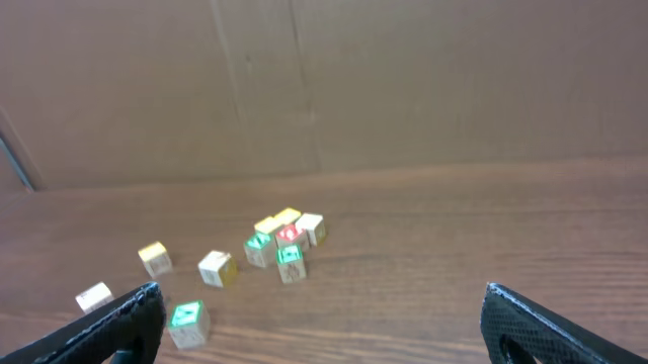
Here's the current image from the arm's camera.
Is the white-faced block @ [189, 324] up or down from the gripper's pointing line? Move down.
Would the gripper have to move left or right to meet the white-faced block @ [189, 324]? I'd say left.
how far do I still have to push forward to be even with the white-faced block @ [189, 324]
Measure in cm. Something like 16.2 centimeters.
